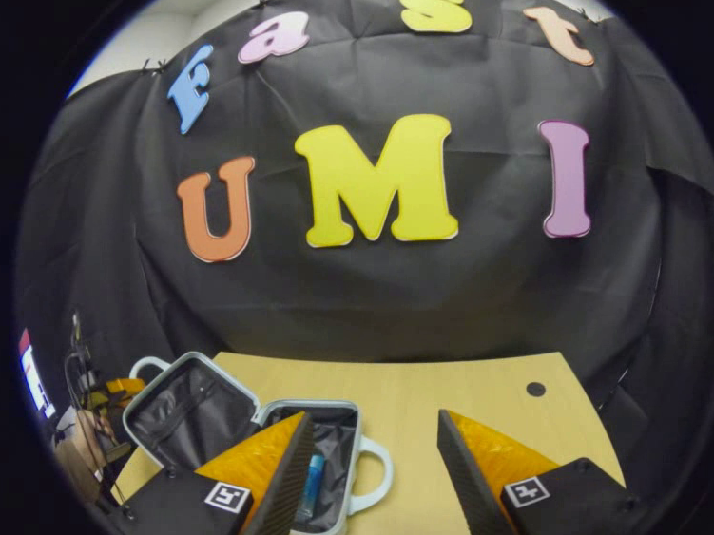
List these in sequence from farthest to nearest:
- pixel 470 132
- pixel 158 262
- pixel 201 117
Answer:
pixel 158 262, pixel 201 117, pixel 470 132

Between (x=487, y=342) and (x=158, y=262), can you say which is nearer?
(x=487, y=342)

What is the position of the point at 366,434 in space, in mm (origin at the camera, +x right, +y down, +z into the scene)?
(15, 407, 552)

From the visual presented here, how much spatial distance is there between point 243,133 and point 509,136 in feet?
2.275

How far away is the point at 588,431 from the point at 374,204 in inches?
29.71

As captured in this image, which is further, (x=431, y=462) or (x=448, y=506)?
(x=431, y=462)

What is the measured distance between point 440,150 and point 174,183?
2.789ft

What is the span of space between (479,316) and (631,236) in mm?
510

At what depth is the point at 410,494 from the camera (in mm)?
375

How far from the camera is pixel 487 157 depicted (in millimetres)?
576

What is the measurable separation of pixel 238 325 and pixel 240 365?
0.155m

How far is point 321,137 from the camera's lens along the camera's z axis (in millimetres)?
660

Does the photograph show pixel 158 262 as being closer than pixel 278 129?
No

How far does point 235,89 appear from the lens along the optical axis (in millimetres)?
702

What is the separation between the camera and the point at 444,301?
27.56 inches

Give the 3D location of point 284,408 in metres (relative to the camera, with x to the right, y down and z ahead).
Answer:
(-0.174, 0.364, 0.607)

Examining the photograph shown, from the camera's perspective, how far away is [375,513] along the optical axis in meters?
0.340

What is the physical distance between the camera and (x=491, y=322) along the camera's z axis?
696mm

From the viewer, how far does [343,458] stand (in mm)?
453

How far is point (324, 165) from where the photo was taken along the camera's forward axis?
68.2cm

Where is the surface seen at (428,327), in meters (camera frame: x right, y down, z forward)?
(0.183, 0.174, 0.739)

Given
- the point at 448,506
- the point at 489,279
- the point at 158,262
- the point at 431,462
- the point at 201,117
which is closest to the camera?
the point at 448,506

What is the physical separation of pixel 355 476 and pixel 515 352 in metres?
0.562
